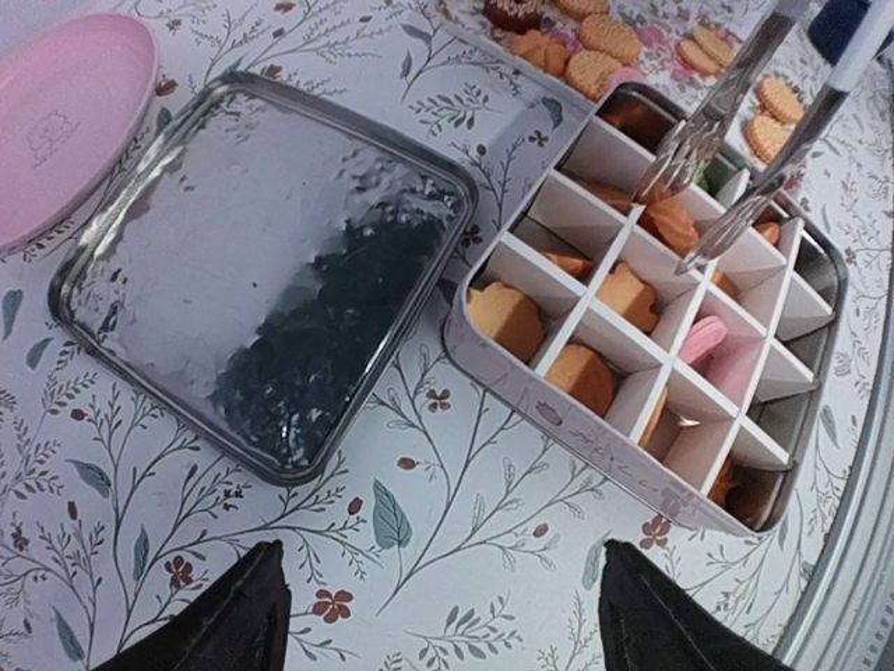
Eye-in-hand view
- When the lid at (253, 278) is dragged toward the photo's centre, which side of it leads, right or left? Format: JSON
- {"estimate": "right"}
- Of left or right, which half of the picture contains the lid? Format: JSON
- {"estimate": "left"}
- Between the pink plate at (76, 87) and the image centre, which has the larger pixel x-coordinate, the object or the centre? Format: JSON
- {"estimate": "the centre"}
